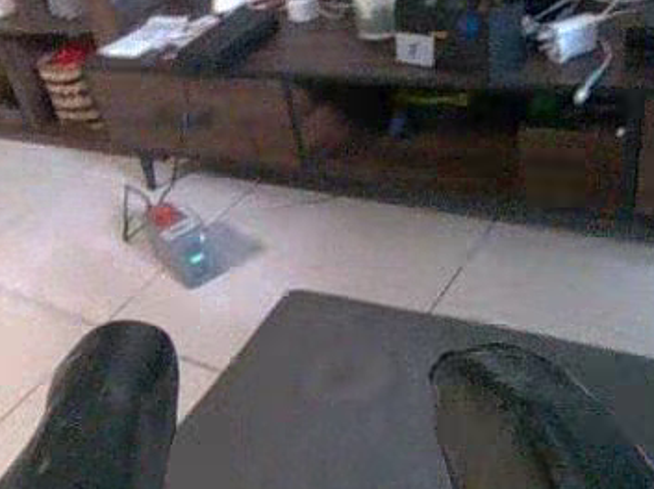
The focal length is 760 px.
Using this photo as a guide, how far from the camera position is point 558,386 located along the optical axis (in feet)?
0.280

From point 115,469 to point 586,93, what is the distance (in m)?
1.042

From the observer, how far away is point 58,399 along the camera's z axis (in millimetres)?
80

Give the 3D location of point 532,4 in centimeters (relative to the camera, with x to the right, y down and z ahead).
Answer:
(29.3, -34.4, 115.0)

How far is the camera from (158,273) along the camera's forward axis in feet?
4.458

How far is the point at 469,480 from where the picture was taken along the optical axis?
95 mm

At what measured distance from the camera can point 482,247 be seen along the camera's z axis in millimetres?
1269

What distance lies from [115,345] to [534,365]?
0.170 ft

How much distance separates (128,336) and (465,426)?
0.046 meters

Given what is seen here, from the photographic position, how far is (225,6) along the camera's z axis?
4.898 ft

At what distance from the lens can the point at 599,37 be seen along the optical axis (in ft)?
3.574

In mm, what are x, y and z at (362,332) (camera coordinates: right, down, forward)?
(33, 83, 706)

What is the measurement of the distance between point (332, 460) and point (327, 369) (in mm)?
106

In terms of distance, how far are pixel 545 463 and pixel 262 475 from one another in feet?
1.770

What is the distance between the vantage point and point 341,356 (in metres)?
0.683

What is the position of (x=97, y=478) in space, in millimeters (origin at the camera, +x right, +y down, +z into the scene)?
(-20, 21, 64)

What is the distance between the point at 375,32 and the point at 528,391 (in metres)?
1.212

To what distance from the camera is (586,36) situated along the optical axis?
1.082 m
